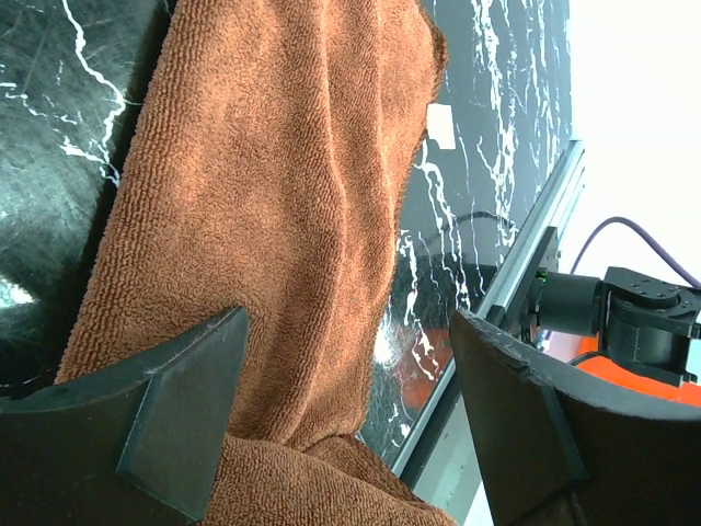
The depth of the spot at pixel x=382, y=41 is 8 in.
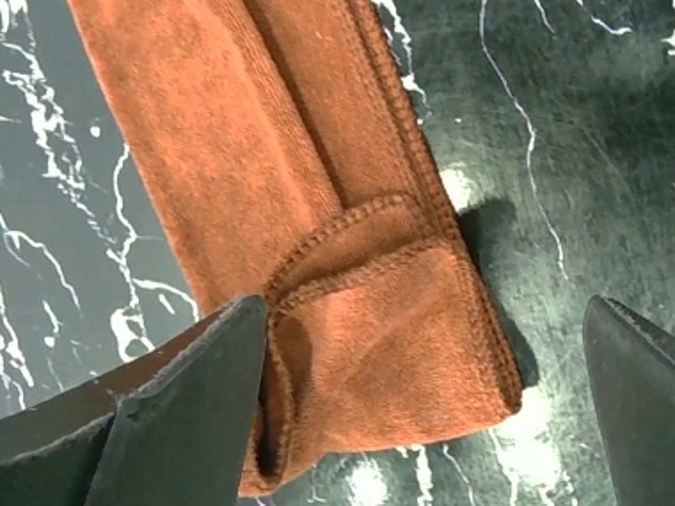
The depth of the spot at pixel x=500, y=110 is 10 in.
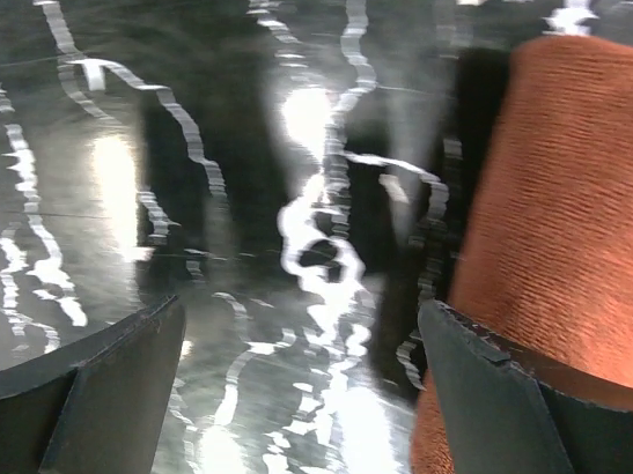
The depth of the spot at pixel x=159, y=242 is 6 in.
